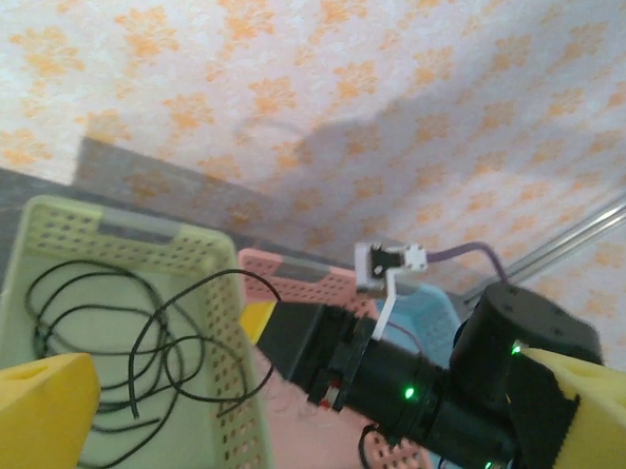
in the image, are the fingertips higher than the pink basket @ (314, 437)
yes
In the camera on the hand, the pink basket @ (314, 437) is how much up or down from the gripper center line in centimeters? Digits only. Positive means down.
36.7
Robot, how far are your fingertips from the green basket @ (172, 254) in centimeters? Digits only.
40.7
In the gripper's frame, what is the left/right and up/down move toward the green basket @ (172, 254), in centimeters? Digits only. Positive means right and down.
[-14.7, 17.2]
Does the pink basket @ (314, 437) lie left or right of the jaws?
right
